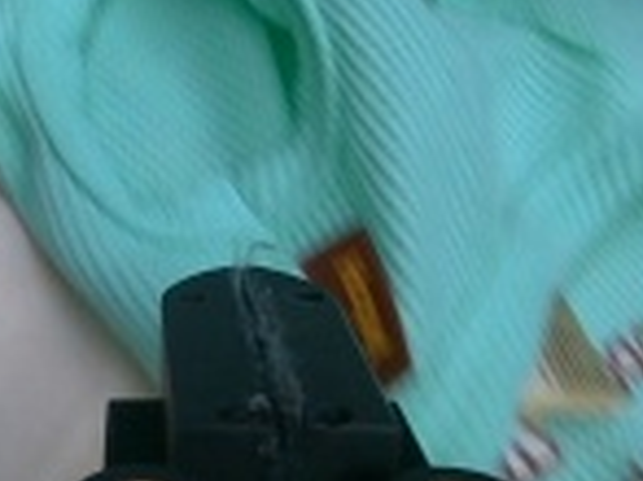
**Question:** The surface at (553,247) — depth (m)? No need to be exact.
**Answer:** It's about 0.19 metres away.

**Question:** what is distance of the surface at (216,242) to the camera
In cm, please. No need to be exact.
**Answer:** The camera is 17 centimetres from the surface at (216,242).

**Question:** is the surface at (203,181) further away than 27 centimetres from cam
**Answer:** No

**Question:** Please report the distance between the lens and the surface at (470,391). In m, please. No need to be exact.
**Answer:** The camera is 0.17 metres from the surface at (470,391).

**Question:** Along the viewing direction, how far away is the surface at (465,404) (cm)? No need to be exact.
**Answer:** That's 17 centimetres.

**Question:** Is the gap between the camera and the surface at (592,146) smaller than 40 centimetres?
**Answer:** Yes

